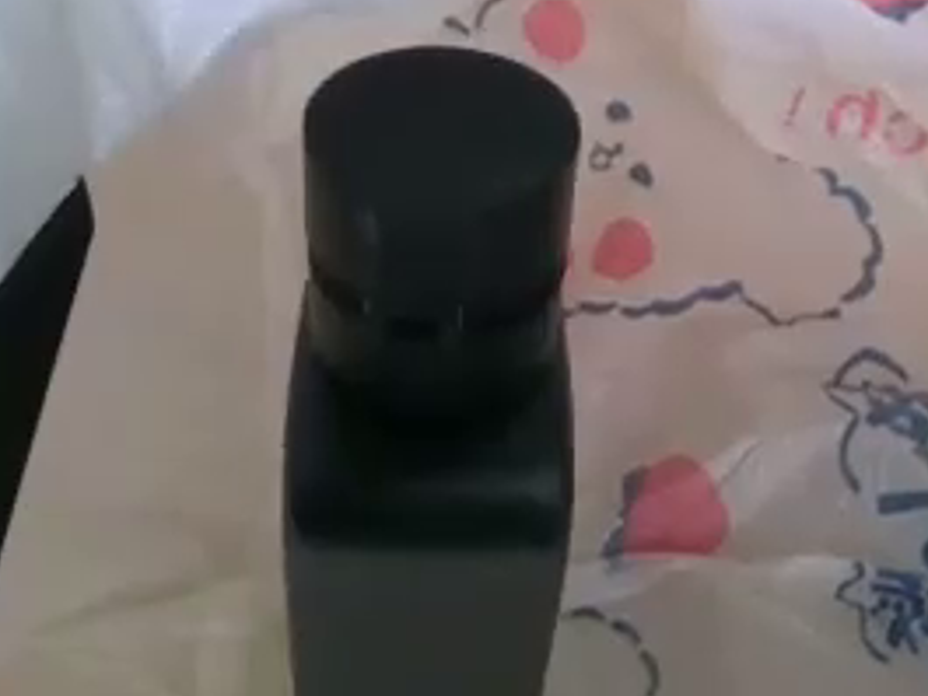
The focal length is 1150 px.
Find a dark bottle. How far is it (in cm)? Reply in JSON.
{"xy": [432, 480], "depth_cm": 12.3}
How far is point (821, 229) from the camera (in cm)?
26.3
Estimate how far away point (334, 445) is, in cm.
12.4
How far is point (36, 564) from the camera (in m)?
0.213
